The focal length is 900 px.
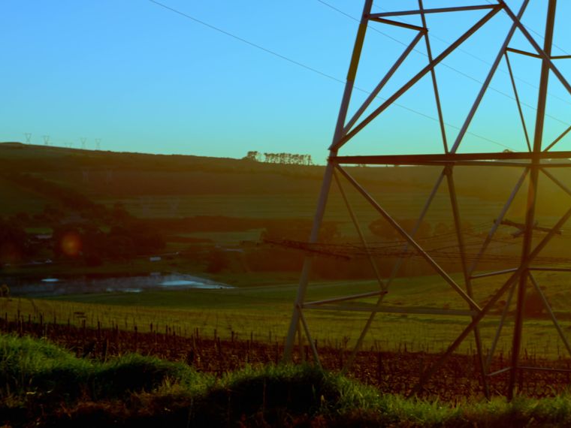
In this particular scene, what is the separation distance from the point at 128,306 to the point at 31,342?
143ft

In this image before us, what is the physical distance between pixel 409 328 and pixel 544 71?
33941 mm

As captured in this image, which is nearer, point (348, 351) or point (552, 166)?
point (552, 166)

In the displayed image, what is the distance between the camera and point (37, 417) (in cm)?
1198

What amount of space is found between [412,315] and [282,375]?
153 ft

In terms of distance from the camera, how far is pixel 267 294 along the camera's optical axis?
2990 inches

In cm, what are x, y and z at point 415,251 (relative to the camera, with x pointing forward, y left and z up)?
(1680, -242, -71)

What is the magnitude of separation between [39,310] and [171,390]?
36527 millimetres

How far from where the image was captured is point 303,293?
645 inches

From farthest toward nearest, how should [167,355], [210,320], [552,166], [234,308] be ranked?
[234,308], [210,320], [167,355], [552,166]

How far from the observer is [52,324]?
3766 cm

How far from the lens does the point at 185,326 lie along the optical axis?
4482cm

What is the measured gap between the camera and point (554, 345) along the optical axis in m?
40.3

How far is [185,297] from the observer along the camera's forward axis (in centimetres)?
7379

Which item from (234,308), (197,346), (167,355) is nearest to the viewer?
(167,355)

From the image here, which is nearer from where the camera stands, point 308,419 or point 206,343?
point 308,419

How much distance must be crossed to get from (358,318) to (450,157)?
42335mm

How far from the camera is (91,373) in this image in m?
14.7

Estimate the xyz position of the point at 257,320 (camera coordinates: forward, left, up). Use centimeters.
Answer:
(5112, 159, -600)

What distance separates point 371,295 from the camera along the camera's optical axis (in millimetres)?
17386

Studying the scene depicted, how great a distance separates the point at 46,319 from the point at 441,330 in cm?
2012

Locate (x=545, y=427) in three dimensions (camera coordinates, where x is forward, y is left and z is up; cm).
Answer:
(999, -289, -238)

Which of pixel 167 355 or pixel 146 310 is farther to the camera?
pixel 146 310
